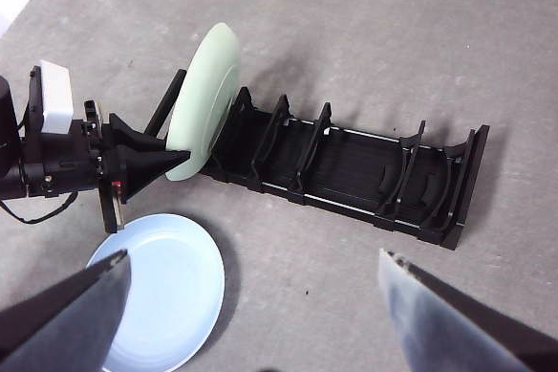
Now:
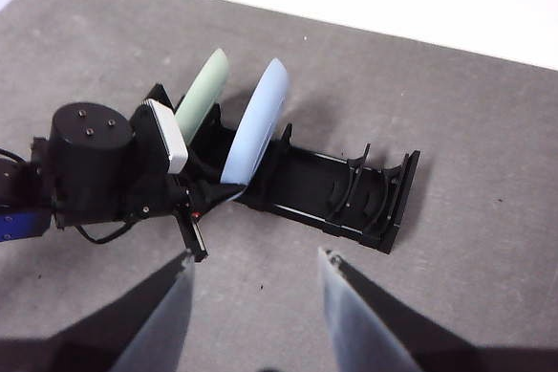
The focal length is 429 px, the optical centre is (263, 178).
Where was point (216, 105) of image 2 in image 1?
[243, 87]
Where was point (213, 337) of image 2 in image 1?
[257, 348]
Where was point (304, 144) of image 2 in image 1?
[349, 122]
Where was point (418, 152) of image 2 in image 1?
[486, 126]
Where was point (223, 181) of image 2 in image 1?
moved
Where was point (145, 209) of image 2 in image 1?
moved
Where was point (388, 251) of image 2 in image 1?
[453, 247]
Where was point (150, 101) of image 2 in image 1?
moved
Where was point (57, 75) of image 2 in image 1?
[87, 65]
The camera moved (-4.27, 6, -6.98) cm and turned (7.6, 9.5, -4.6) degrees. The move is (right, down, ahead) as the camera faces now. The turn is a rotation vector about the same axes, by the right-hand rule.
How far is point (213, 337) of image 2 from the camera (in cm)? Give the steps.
Match in image 1: (257, 348)
Lens distortion: small
With the camera's turn undone = (257, 348) rotated by (-7.6, -9.5, 4.6) degrees = (165, 418)
Parallax in y = 418 − 337 = 81 px
Pixels from centre = 418 − 178 = 240 px
Depth = (focal length × move down − pixels from centre × move ahead) ÷ parallax = (429 × 6 − 240 × (-6.98)) ÷ 81 = (2574 − (-1675.2)) ÷ 81 = 4249.2 ÷ 81 = 52.5 cm
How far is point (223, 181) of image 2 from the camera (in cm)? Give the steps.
Match in image 1: it moved, so can't triangulate
Depth ≈ 47.4 cm
